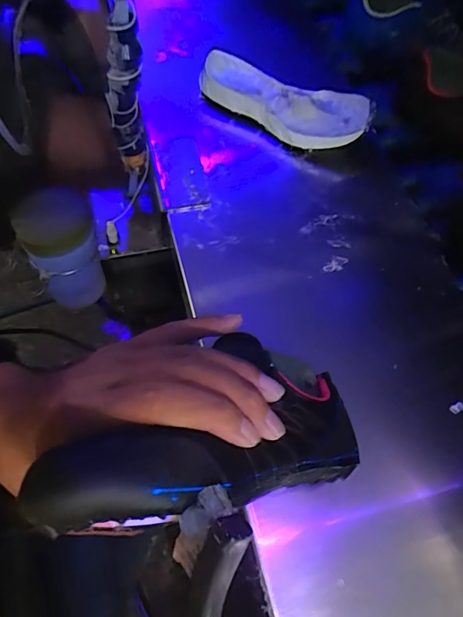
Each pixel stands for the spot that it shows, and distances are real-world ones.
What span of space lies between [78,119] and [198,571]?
55.1cm

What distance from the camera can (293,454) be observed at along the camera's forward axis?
0.242 m

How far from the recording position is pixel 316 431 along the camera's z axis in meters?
0.264

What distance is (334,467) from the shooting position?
262 mm

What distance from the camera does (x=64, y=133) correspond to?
1.853ft

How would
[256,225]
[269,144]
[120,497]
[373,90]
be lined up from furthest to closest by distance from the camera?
[373,90] → [269,144] → [256,225] → [120,497]

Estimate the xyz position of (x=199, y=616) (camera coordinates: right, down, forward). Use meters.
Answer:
(-0.012, 0.118, 0.171)

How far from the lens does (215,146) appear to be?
451 millimetres

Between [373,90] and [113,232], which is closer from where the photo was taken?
[113,232]

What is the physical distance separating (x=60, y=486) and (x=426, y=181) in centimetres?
47.8

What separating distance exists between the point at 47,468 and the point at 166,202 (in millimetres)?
290

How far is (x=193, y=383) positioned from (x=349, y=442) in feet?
0.405

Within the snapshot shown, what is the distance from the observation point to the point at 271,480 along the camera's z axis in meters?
0.227

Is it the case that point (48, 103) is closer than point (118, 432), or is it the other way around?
point (118, 432)

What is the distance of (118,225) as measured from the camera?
1.479ft

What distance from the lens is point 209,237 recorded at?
0.405 metres

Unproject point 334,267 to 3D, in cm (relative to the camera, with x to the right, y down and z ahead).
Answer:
(9.3, -3.6, 40.1)

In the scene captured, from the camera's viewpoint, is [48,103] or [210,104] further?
[48,103]

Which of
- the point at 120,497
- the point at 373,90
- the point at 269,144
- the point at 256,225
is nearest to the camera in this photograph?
the point at 120,497

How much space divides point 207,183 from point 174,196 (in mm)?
35

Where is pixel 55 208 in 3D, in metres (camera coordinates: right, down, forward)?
(-0.179, -0.101, 0.456)

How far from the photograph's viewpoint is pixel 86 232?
456 mm

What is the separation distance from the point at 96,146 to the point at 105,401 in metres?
0.454
